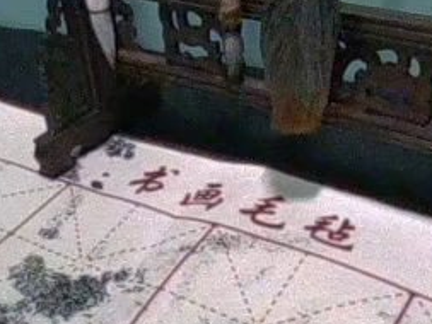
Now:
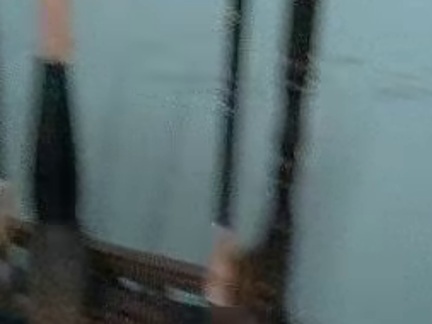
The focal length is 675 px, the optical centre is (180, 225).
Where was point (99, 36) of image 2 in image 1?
out of view
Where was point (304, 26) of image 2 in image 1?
out of view
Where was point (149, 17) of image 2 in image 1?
out of view
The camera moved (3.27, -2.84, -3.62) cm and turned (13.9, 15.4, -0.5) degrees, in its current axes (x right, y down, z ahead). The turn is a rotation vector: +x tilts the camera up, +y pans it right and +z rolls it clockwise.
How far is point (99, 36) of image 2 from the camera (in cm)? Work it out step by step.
In image 1: out of view, so can't triangulate
Depth ≈ 42.3 cm
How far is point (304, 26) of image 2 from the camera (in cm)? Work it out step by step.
In image 1: out of view, so can't triangulate
Depth ≈ 24.2 cm
